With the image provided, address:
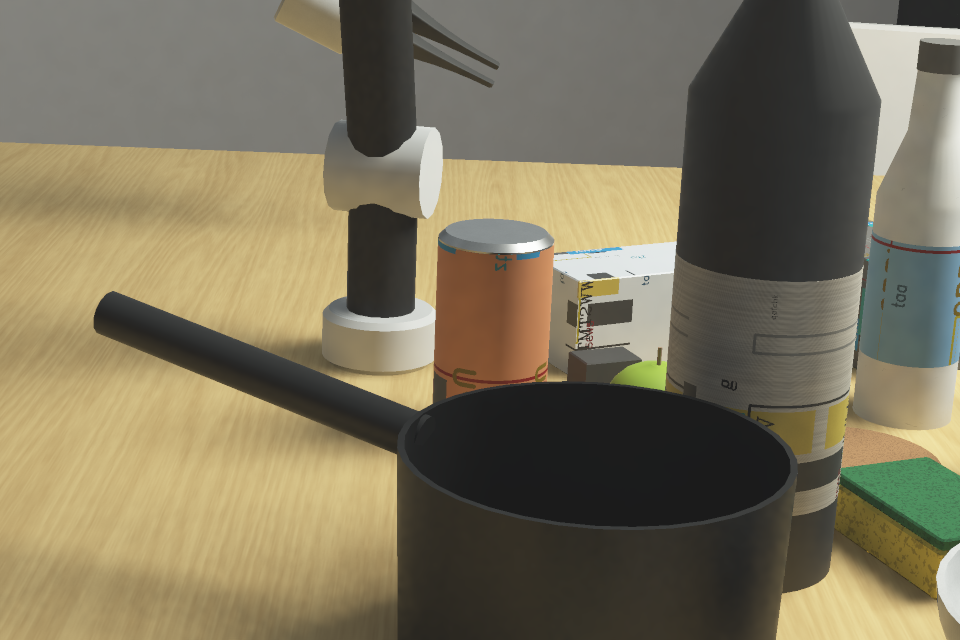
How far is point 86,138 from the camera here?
3985mm

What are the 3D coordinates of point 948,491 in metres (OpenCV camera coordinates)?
(0.236, 0.087, 0.865)

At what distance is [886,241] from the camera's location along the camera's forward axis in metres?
1.020

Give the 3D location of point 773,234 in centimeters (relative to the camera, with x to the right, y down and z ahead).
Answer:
(13.1, -3.8, 76.5)

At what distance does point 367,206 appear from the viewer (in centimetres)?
107.9

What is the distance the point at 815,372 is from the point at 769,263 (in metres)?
0.058

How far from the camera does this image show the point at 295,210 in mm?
1509

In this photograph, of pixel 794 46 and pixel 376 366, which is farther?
pixel 376 366

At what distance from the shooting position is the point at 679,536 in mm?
656

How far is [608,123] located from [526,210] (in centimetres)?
337.2

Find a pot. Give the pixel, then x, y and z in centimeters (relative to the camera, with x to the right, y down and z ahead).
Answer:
(546, 476), at (3.2, 7.5, 82.0)

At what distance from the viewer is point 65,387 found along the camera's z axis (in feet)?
3.453

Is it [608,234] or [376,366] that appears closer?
[376,366]

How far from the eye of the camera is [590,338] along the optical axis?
3.617 feet

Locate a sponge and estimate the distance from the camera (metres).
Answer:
(902, 515), 0.835 metres

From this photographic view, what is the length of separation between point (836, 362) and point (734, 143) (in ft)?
0.380

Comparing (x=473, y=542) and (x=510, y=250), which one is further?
(x=510, y=250)

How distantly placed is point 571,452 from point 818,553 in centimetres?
12.9

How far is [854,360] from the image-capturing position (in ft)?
3.771
